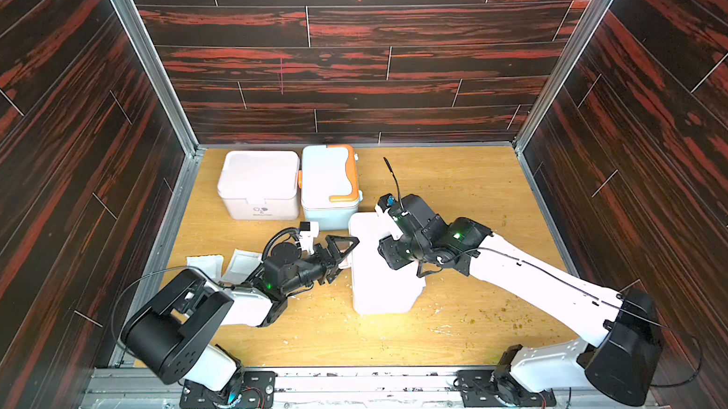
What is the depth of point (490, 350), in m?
0.815
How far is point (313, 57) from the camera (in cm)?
97.0
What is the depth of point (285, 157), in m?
1.004
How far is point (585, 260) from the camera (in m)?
0.944
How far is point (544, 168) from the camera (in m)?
1.123
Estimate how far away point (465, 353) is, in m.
0.806
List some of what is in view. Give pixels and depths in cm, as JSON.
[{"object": "pink medicine chest box", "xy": [253, 185], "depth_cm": 93.1}]
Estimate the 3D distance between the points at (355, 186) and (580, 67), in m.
0.709
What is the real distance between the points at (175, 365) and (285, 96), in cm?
81.3
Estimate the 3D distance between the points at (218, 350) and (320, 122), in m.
0.771
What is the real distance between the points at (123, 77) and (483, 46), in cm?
96.8
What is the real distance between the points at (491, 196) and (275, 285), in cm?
75.3
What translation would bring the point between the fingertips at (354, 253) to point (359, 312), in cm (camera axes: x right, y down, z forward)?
1.4, 15.4, 2.5
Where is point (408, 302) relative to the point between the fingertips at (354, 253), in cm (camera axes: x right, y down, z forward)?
12.7, 11.4, -1.4
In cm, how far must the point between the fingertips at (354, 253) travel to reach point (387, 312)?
17.8
